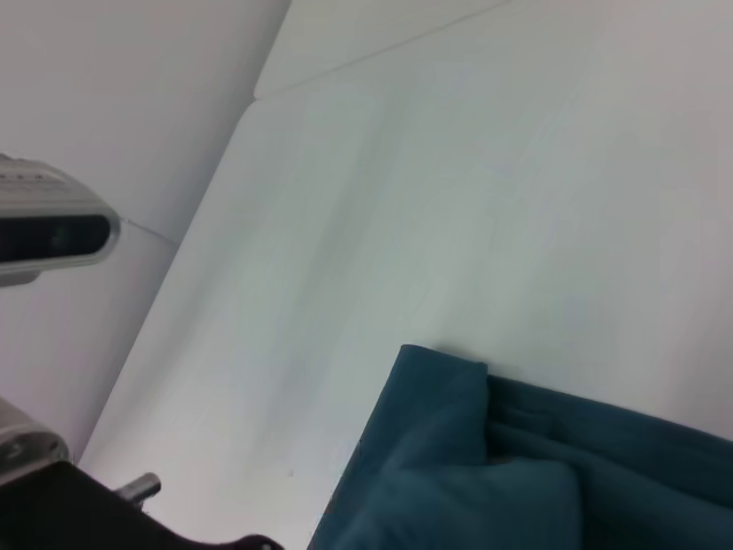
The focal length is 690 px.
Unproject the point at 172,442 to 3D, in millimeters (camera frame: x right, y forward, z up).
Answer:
(-195, 680, -159)

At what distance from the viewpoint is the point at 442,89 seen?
0.552 meters

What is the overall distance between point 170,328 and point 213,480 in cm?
31.7

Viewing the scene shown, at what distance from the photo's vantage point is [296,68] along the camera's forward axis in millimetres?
864

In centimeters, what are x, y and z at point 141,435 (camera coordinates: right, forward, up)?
(-25.3, 76.6, -17.2)

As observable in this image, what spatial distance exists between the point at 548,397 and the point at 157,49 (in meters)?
0.852

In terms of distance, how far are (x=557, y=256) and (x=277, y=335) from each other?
0.289 m

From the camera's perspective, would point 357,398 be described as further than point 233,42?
No

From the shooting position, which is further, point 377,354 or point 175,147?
point 175,147

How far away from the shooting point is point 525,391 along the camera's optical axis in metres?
0.350

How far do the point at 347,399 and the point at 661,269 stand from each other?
226 mm

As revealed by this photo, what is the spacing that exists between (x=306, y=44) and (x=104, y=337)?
521 mm

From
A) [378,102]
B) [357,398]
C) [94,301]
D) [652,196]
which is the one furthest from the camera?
[94,301]

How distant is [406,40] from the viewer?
64.2 centimetres

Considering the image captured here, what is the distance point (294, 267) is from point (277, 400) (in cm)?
13.7

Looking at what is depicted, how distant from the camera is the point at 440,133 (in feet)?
1.728

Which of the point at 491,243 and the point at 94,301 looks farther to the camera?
the point at 94,301

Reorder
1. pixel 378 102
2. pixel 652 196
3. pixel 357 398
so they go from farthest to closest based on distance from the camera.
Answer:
1. pixel 378 102
2. pixel 357 398
3. pixel 652 196

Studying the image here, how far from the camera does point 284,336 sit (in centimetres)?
58.2

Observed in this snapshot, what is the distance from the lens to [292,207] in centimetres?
69.6

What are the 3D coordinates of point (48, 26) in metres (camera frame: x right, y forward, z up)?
(-0.427, 0.923, 0.333)

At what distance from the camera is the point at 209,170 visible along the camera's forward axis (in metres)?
1.062

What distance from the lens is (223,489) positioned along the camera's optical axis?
542 millimetres
